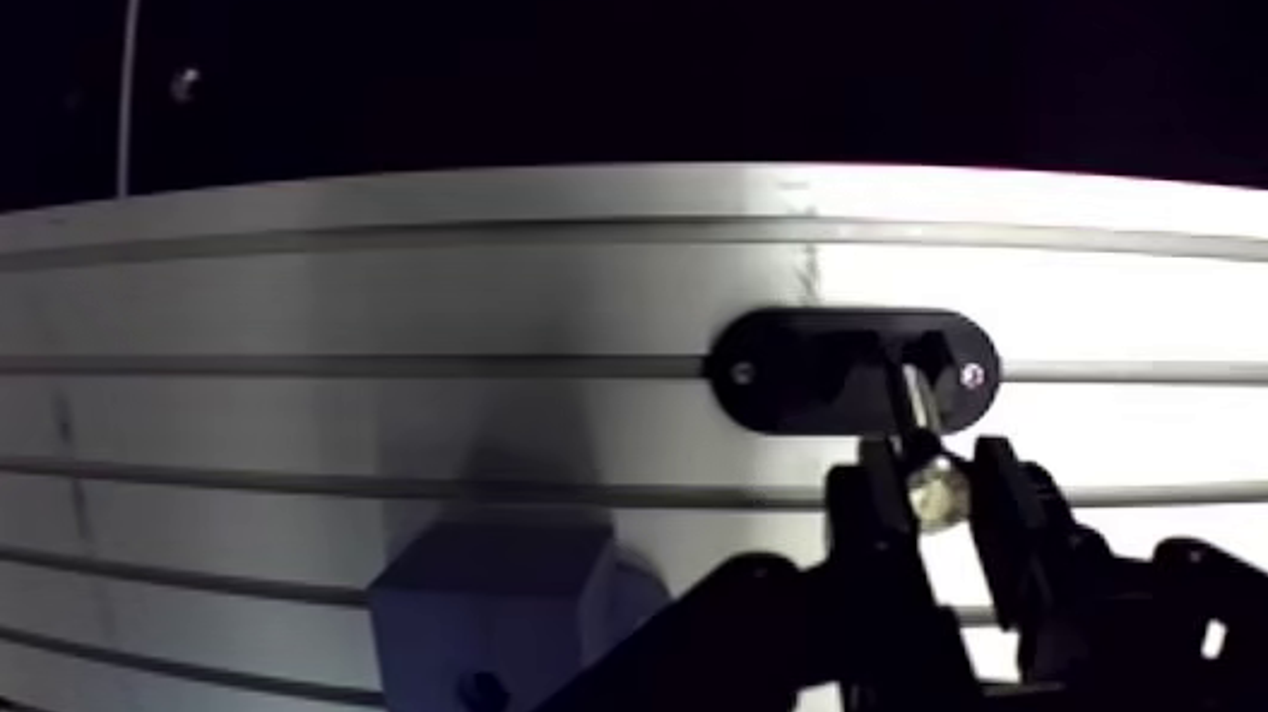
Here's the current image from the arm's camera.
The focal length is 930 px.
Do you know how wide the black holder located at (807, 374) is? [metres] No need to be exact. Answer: around 0.04 m
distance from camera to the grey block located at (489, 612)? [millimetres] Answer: around 280 mm
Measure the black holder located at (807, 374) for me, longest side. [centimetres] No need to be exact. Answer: around 11 cm
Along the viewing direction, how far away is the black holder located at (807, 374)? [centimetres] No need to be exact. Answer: around 32 cm
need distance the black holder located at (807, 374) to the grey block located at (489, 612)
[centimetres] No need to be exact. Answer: around 13 cm
